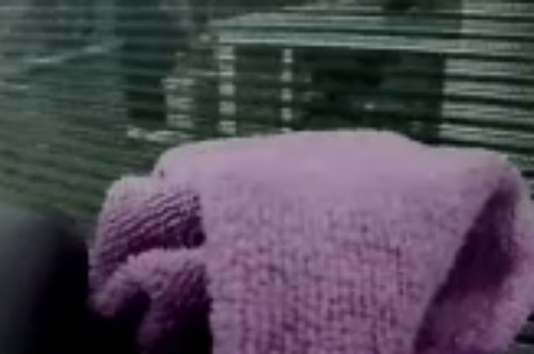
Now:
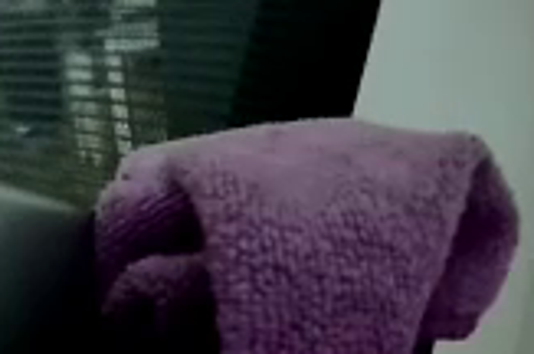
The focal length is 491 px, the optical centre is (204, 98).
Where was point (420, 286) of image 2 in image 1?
on the gripper
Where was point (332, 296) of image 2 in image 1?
on the gripper
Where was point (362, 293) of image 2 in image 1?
on the gripper
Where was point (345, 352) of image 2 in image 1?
on the gripper
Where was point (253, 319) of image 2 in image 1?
on the gripper
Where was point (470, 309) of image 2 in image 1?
on the gripper
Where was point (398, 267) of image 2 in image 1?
on the gripper
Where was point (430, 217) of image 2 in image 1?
on the gripper
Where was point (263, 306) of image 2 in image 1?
on the gripper
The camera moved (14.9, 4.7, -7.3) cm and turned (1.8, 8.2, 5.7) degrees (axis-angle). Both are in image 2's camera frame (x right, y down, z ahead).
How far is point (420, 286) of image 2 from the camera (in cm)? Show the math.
In image 1: it moves with the camera, so can't triangulate
Depth by eye ≈ 7.1 cm
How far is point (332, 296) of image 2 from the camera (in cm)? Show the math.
In image 1: it moves with the camera, so can't triangulate
Depth by eye ≈ 6.8 cm
